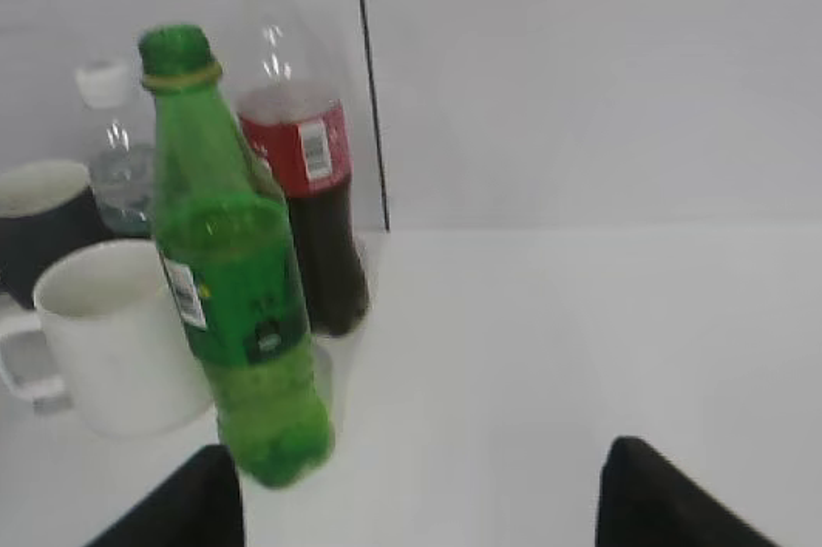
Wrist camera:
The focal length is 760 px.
[request] How far apart are the fingertips and the handle seen at (28, 323), in cm?
[reply] Around 35.3 cm, I'd say.
[request] how far ahead along the gripper direction is the bottle seen at (220, 209)
[cm]
[reply] Close to 18.8 cm.
[request] In order to align with the bottle seen at (220, 209), should the arm translate left or right?
[reply] Looks like left.
